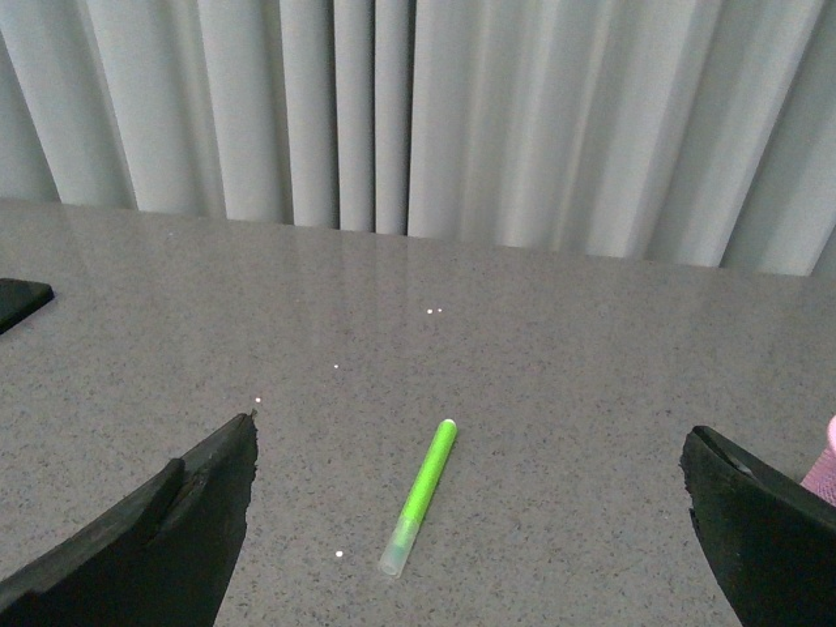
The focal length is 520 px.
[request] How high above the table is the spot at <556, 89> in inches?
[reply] Approximately 8.1 inches
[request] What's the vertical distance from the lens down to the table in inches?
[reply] Approximately 11.8 inches
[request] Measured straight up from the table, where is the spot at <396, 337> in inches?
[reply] Approximately 0.0 inches
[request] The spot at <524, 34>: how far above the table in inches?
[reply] Approximately 10.3 inches
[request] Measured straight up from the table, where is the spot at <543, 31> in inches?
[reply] Approximately 10.5 inches
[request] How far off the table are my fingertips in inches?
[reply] Approximately 9.0 inches
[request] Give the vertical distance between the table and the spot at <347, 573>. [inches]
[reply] Approximately 0.0 inches
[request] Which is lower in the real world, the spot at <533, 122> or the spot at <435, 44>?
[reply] The spot at <533, 122>
